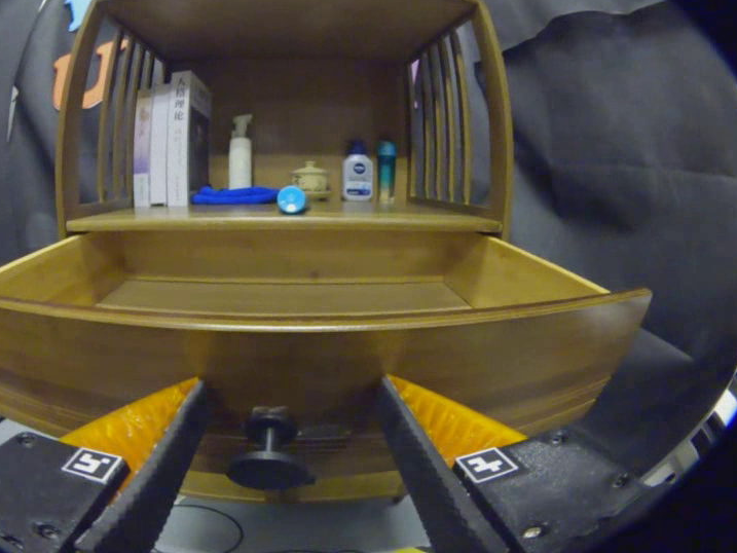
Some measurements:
depth of the countertop at pixel (273, 219)
Report lengths in centimeters.

31.8

Guess how far the white spray bottle at pixel (241, 152) is from the lens. Report lengths in centimeters.

54.4

Is the small ceramic pot at pixel (310, 179) at less than 20 centimetres from the camera? (Y/N)

N.

Find the depth of pixel (405, 304). Report lengths in centimeters.

40.7

Report the depth value at the teal bottle at pixel (387, 170). Report lengths in centimeters.

64.9

Can you tell how far pixel (43, 408) is from the camera? Report lengths in centimeters.

11.9

How far is the countertop at pixel (273, 219) located from the teal bottle at pixel (387, 170)? Report lengths in centimeters.

40.2

Which has the larger depth value, the blue cloth at pixel (233, 196) or pixel (367, 65)?

pixel (367, 65)

